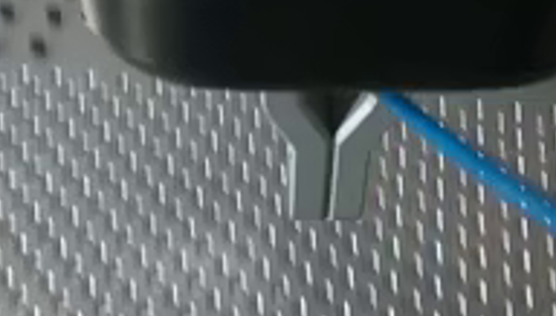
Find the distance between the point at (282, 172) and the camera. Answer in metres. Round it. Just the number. 0.45
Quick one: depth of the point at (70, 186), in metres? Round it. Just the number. 0.45
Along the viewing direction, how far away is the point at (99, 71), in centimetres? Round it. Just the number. 51
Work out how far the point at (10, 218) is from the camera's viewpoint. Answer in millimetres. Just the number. 438
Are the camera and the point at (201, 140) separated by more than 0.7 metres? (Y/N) N
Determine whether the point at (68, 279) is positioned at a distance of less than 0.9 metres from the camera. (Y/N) Y
